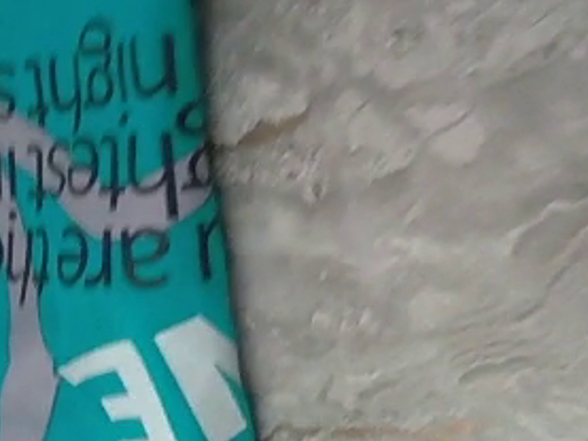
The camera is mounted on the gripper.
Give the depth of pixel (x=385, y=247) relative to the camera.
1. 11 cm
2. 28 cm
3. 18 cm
3
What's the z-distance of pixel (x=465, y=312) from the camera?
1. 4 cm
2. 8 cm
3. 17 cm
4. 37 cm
3
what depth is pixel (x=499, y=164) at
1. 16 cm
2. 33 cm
1
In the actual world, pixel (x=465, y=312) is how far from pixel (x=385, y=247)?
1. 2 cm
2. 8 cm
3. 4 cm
1
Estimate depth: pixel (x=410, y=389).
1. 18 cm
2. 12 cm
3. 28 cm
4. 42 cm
1
